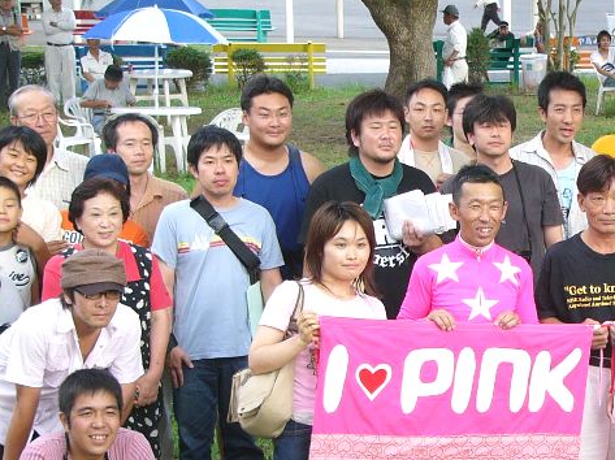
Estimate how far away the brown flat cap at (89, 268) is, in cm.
604.0
